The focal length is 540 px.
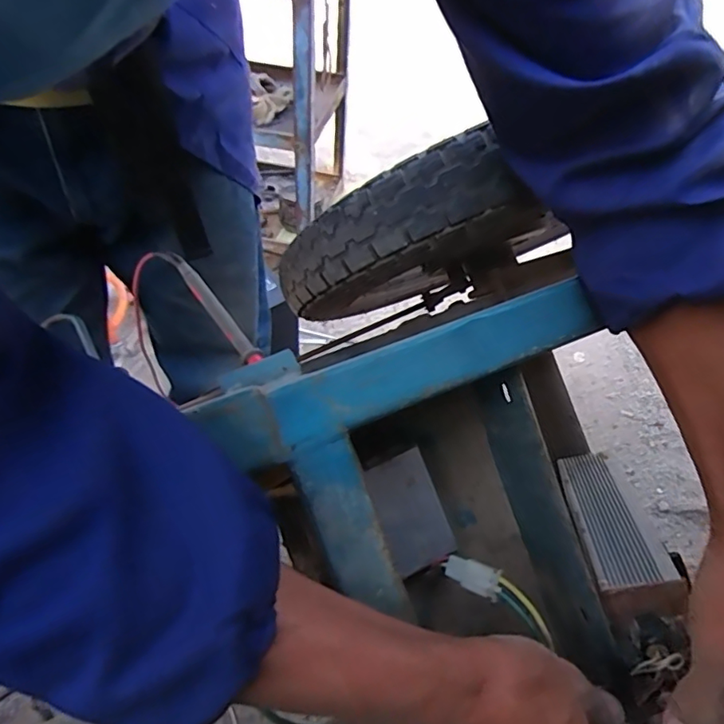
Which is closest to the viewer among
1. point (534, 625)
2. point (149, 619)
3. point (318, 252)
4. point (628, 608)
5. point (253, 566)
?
point (149, 619)

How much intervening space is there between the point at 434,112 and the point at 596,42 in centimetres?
247.7

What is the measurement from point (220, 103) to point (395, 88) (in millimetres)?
2124

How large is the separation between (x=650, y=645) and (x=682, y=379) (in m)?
0.18

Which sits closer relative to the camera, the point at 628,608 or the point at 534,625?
the point at 534,625

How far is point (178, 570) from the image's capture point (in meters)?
0.21

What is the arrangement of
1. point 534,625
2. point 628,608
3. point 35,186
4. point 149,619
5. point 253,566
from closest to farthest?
point 149,619 → point 253,566 → point 534,625 → point 628,608 → point 35,186

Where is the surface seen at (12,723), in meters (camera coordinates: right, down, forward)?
(-0.585, 0.605, 0.904)

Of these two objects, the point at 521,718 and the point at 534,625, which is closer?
the point at 521,718

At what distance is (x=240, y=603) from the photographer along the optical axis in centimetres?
21.5

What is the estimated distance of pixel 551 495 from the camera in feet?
1.21

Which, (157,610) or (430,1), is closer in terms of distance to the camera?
(157,610)

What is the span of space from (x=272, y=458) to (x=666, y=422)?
136.4cm

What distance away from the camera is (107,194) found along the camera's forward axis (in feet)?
1.82

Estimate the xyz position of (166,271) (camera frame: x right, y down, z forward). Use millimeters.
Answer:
(-273, -126, 752)

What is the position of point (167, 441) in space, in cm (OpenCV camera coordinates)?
(-8.5, 3.5, 23.7)

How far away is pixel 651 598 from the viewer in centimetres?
36.4

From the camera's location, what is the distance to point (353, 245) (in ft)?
1.42

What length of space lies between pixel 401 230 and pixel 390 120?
7.519 ft

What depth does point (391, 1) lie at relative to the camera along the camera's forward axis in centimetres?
223.0

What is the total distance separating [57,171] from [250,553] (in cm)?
47.9

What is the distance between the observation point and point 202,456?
242mm

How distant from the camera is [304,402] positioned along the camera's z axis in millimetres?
300
